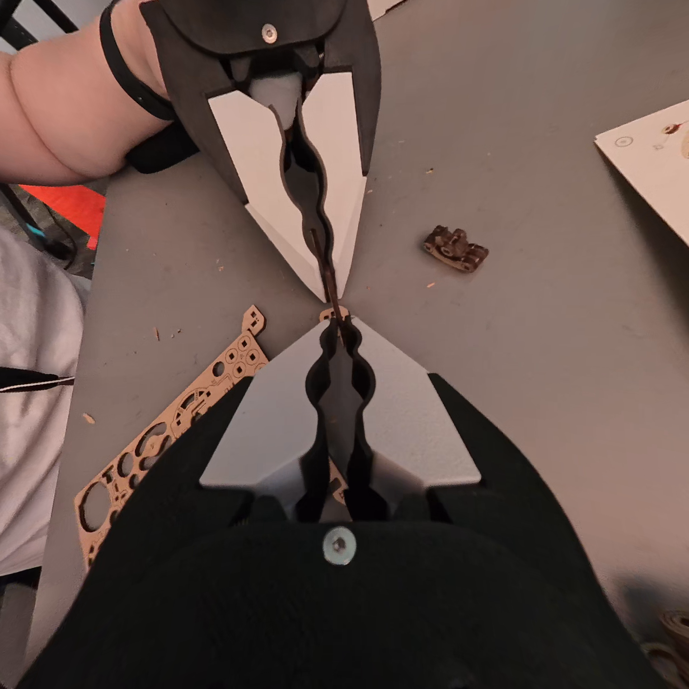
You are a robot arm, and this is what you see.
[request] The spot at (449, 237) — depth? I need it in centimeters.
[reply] 14.6 cm.
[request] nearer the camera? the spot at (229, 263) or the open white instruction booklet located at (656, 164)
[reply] The open white instruction booklet located at (656, 164).
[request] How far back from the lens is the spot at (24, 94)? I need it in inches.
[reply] 9.3 in.
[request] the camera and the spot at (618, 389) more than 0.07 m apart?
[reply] Yes.
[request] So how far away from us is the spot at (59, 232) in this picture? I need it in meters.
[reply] 1.757 m.
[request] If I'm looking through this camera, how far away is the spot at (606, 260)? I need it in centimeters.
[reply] 13.2 cm.
